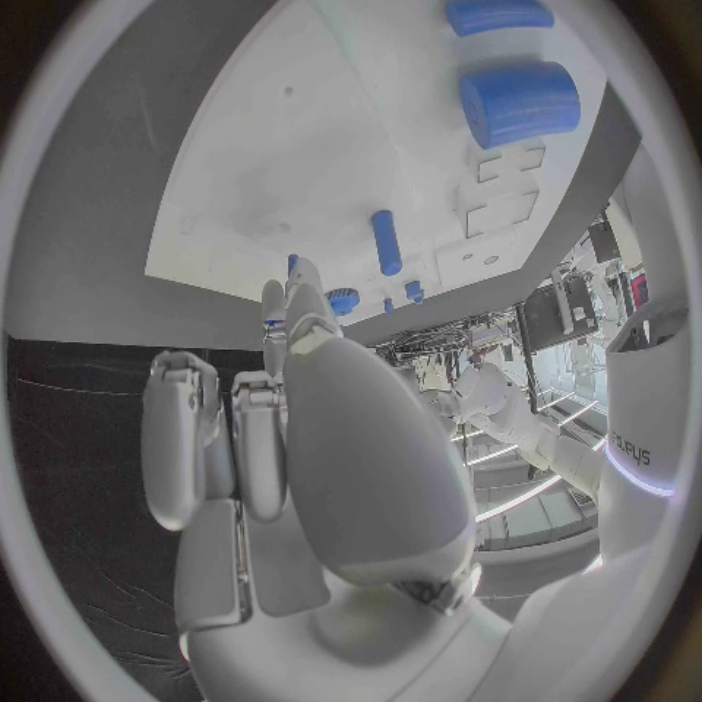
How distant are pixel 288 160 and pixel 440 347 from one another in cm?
86.7

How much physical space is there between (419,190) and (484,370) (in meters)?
0.335

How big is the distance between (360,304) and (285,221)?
225 millimetres

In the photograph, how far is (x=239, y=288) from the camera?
0.699 ft

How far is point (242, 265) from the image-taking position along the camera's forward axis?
0.173 meters

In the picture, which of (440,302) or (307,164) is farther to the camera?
(440,302)

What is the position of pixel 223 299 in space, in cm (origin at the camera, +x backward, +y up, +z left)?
(-22.7, 5.4, 15.9)

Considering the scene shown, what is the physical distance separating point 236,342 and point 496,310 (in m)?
0.843

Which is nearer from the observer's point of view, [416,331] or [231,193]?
[231,193]

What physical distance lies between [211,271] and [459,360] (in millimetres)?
1360

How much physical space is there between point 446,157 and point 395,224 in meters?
0.067

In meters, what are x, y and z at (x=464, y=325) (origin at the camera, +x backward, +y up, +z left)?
(-0.685, 0.079, -0.465)

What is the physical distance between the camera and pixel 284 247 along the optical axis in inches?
6.47

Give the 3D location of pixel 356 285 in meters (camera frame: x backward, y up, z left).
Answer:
(-0.272, 0.073, -0.016)

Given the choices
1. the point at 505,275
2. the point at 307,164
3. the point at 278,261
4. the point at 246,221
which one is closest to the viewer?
the point at 307,164

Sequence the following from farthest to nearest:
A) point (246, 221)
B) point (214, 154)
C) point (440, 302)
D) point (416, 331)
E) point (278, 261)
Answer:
point (416, 331), point (440, 302), point (278, 261), point (246, 221), point (214, 154)

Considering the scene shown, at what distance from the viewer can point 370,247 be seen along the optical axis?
7.47 inches

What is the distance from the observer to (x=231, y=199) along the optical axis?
0.340 feet

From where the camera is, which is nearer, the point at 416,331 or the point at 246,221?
the point at 246,221

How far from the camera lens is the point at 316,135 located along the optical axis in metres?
0.081

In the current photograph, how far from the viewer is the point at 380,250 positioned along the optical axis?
0.440 feet

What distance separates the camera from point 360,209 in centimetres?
13.9

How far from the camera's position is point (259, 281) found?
20.9 centimetres
